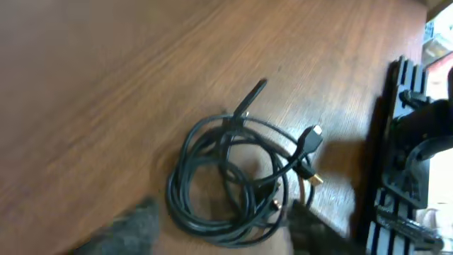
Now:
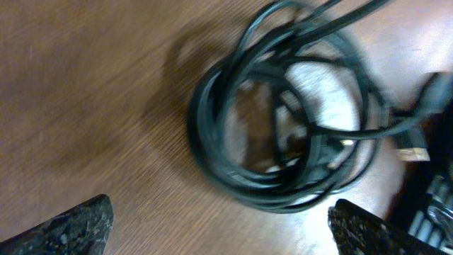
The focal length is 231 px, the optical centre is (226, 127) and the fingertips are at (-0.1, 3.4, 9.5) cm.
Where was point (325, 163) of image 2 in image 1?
[271, 202]
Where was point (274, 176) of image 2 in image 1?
[228, 220]
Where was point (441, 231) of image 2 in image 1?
[401, 234]
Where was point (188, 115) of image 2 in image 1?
[167, 196]
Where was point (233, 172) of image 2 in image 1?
[200, 224]
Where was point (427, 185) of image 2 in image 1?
[374, 200]
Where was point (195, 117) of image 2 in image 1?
[169, 196]
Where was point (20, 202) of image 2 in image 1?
out of view
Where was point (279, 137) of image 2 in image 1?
[233, 196]
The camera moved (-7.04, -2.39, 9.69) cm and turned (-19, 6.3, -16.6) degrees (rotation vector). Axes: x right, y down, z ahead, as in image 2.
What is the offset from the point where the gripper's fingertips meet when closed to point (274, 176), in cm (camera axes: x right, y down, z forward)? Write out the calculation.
Match in image 1: (228, 220)
Lens distortion: small
With the camera's turn undone = (228, 220) rotated by (19, -6.3, 16.6) degrees = (189, 134)
Disparity in x = 189 − 274 = -85 px
Pixels from centre = 189 − 226 = -37 px
Depth = (focal length × move right − pixels from centre × move ahead) ÷ disparity = (231 × (-7.04) − (-37) × 9.69) ÷ (-85) = (-1626.24 − (-358.53)) ÷ (-85) = -1267.71 ÷ (-85) = 14.9 cm
Right of the camera = (x − centre x) × depth ÷ focal length = (274 − 226) × 14.9 ÷ 231 = 3.1 cm
Down from the camera = (y − centre y) × depth ÷ focal length = (176 − 127) × 14.9 ÷ 231 = 3.2 cm
From the fingertips = (right, down, depth) − fingertips = (3.1, 3.2, 14.9) − (-0.1, 3.4, 9.5) = (3.2, -0.2, 5.4) cm
Between the fingers? no
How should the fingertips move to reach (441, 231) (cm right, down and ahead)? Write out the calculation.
Match in image 1: (401, 234)
Lens distortion: small
With the camera's turn undone = (401, 234) rotated by (19, -6.3, 16.6) degrees = (327, 181)
Disparity in x = 327 − 441 = -114 px
Pixels from centre = 327 − 226 = 101 px
Depth = (focal length × move right − pixels from centre × move ahead) ÷ disparity = (231 × (-7.04) − 101 × 9.69) ÷ (-114) = (-1626.24 − 978.69) ÷ (-114) = -2604.93 ÷ (-114) = 22.9 cm
Right of the camera ≈ 21.5 cm
Down from the camera ≈ 10.4 cm
From the fingertips = (right, down, depth) − fingertips = (21.5, 10.4, 22.9) − (-0.1, 3.4, 9.5) = (21.6, 7.0, 13.4) cm
Between the fingers? no
